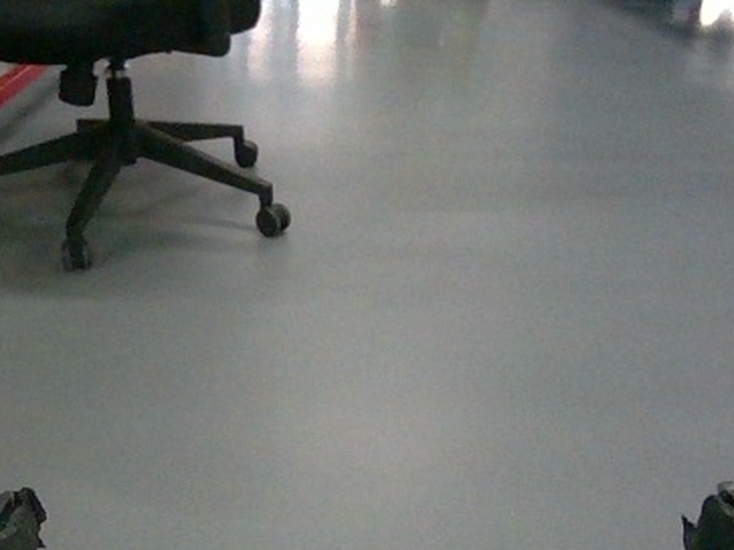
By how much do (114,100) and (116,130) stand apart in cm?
6.1

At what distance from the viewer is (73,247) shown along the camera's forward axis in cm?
136.7

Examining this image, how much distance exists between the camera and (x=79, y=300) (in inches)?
51.16

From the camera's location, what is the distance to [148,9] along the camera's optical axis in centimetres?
125.8

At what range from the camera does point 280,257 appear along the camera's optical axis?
1.47m

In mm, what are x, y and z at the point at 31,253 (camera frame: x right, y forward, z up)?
(-617, 1445, 40)

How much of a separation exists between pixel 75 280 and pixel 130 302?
0.448 ft

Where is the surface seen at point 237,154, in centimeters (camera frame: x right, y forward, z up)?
(-29.9, 186.2, 27.4)

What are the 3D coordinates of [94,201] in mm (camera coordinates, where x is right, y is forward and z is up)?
(-484, 1411, 131)

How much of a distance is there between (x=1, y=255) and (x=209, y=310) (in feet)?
1.46

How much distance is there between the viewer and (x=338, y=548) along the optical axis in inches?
33.79

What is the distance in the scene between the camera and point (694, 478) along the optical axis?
997 millimetres

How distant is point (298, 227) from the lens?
159.2cm

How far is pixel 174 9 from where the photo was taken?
1298 mm

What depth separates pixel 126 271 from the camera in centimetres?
139.5
